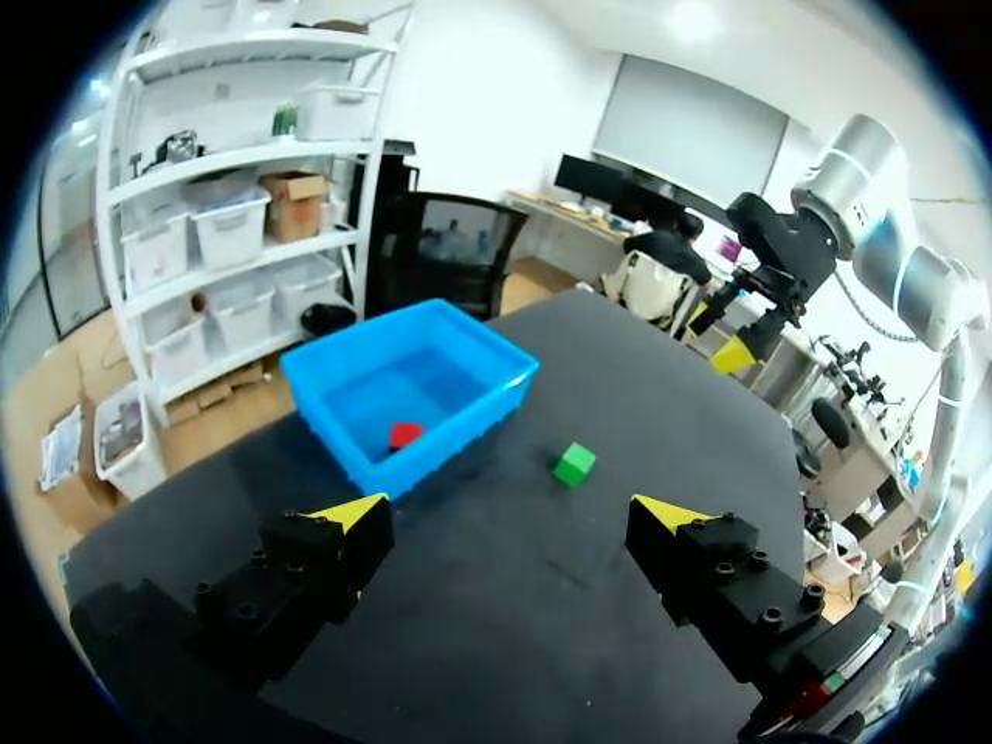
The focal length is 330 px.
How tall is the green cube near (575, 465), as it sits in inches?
1.1 inches.

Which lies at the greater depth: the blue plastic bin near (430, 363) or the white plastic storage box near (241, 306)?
The white plastic storage box.

